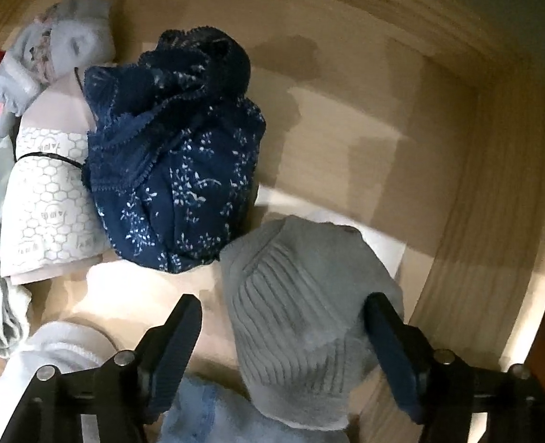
1. Quick one: the spot at pixel column 224, row 194 or the spot at pixel column 268, row 173, which is farther out from the camera?
spot at pixel column 268, row 173
2. camera to the spot at pixel column 125, row 130 distance pls
Use centimeters.
7.6
3. Is it the case that the spot at pixel column 247, row 367 lies farther from the camera than the spot at pixel column 371, row 75? Write 1 for yes and 0 for no.
0
4. Please report the distance between the lens and the spot at pixel column 482, row 184. Use centimeters.
11.6
5. I'd like the distance from the camera to the spot at pixel column 228, row 145. Use centimeters.
8.8
